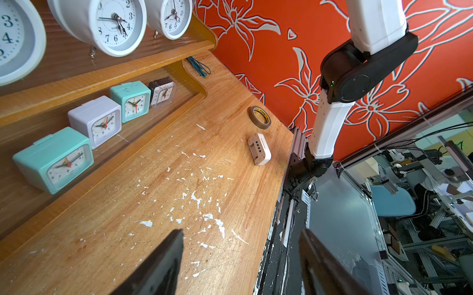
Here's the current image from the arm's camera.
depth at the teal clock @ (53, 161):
7.6 inches
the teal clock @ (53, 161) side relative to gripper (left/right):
Left
